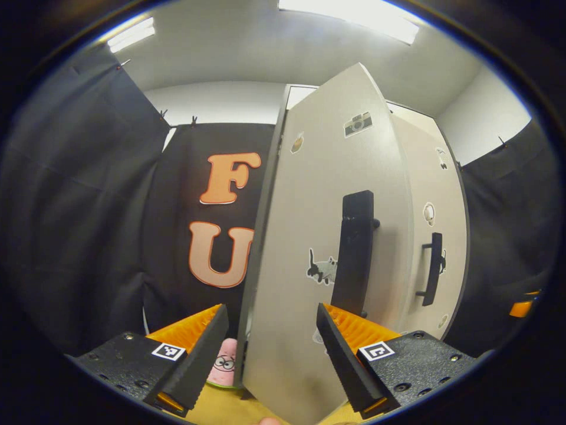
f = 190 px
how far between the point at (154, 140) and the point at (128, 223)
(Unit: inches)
Approximately 20.9 inches.
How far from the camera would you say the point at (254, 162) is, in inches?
Approximately 35.6 inches.
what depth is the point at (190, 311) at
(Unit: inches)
Approximately 28.7 inches.
